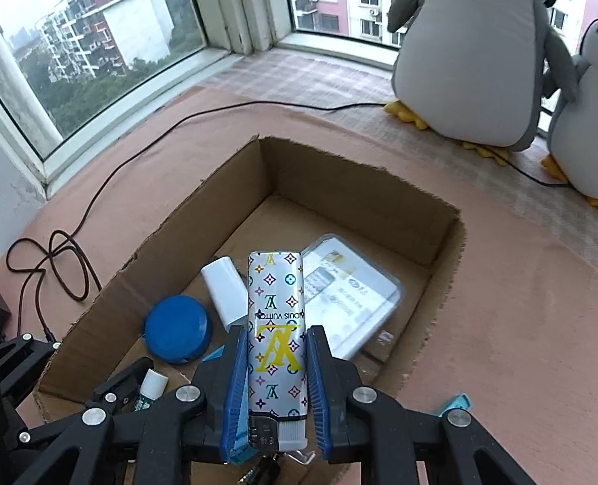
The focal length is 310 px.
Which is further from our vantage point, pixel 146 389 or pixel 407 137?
pixel 407 137

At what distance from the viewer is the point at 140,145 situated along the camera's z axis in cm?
36.3

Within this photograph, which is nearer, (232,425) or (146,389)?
(232,425)

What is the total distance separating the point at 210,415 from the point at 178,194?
26.6 cm

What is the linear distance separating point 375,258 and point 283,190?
0.098m

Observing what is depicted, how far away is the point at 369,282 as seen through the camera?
18.7cm

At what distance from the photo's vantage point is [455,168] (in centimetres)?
28.5

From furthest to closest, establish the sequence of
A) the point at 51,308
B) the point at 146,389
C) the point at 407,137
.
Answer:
1. the point at 407,137
2. the point at 51,308
3. the point at 146,389

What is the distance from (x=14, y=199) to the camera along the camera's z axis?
27.9 cm

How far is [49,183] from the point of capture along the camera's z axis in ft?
1.102

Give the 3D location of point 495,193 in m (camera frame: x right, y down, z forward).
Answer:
(0.195, -0.050, 0.264)

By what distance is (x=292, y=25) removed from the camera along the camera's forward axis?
1.547 feet

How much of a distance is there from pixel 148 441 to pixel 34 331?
290 mm

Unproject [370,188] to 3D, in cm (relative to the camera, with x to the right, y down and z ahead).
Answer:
(4.9, -3.7, 20.9)

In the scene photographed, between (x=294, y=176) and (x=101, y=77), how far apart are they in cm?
37.8

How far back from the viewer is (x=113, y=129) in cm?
38.8

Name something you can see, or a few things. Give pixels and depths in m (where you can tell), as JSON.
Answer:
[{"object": "cardboard box", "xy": [441, 252]}, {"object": "monogram-patterned lighter", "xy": [275, 338], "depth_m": 0.109}]

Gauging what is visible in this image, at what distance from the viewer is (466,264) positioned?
22.5cm
